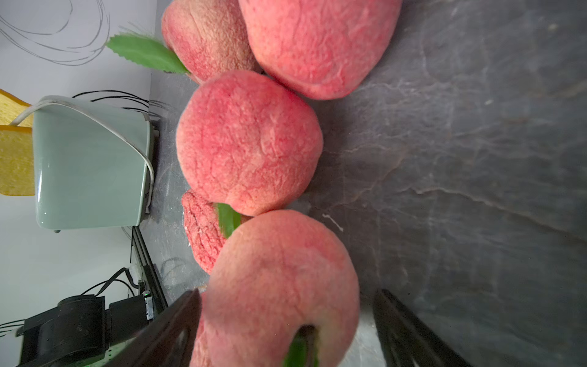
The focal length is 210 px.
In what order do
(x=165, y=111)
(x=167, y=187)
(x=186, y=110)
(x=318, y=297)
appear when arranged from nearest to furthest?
1. (x=318, y=297)
2. (x=186, y=110)
3. (x=167, y=187)
4. (x=165, y=111)

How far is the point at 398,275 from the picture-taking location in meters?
0.092

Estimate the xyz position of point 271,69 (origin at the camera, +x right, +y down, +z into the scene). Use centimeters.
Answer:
(-0.7, -4.7, 9.3)

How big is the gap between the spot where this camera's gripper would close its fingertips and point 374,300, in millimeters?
41

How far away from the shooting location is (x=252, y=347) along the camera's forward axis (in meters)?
0.064

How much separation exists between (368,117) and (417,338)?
86mm

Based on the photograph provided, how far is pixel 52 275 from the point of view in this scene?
0.530 metres

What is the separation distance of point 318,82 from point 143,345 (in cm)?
10.5

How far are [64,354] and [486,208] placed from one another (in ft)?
1.538

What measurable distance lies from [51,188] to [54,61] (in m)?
0.301

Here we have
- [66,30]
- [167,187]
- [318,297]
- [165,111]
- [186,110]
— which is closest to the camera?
[318,297]

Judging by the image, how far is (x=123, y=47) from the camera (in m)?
0.135

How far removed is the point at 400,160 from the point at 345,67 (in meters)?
0.045

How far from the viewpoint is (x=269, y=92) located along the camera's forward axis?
8.9 cm

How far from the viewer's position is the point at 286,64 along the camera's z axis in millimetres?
81

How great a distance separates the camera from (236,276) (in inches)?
2.87

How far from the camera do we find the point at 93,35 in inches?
18.64

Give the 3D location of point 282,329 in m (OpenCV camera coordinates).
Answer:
(-0.002, 0.043, 0.065)

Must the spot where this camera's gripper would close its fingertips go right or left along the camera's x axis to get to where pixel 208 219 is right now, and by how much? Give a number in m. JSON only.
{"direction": "left", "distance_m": 0.052}

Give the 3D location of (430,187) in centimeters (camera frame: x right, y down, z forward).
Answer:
(5.9, 0.2, 8.4)

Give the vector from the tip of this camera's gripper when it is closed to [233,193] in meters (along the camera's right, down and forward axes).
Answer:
(-0.026, -0.046, 0.001)

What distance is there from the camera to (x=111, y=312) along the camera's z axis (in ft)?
1.136

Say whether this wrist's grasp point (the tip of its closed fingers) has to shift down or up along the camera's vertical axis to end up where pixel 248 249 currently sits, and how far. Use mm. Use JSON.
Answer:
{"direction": "up", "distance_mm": 27}

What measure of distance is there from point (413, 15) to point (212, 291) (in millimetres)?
136

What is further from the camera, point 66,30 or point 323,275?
point 66,30

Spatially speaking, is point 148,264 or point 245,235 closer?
point 245,235

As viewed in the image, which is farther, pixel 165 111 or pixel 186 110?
pixel 165 111
